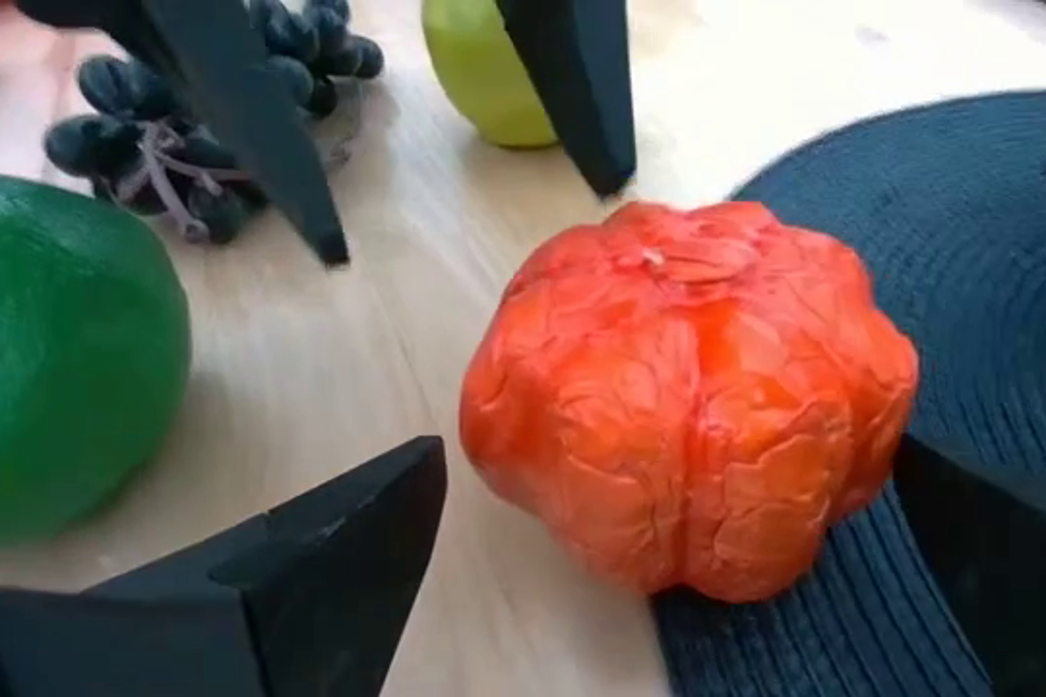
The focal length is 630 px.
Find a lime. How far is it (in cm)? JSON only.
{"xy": [88, 306], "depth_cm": 11.9}
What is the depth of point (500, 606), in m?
0.123
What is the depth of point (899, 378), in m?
0.102
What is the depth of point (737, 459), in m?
0.091
